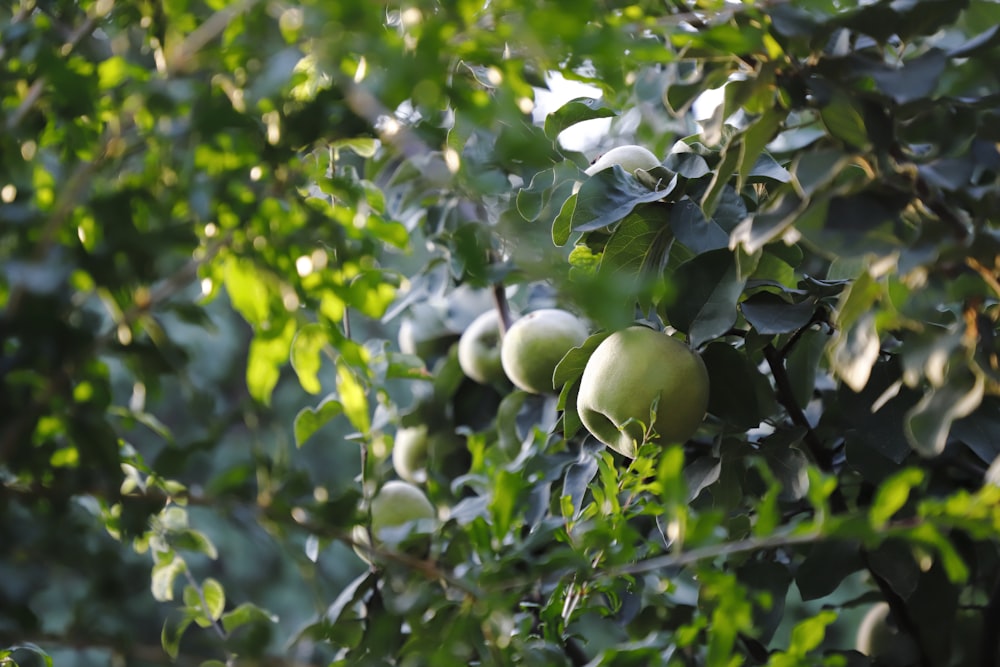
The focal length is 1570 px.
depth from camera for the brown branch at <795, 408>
About 99.1 cm.
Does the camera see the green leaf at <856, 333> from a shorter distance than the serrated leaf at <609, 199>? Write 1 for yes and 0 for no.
1
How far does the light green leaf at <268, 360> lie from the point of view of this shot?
About 78.8 cm.
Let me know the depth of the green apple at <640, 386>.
About 96.5 cm.
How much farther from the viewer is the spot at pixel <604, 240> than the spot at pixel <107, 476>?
About 30.3 cm.
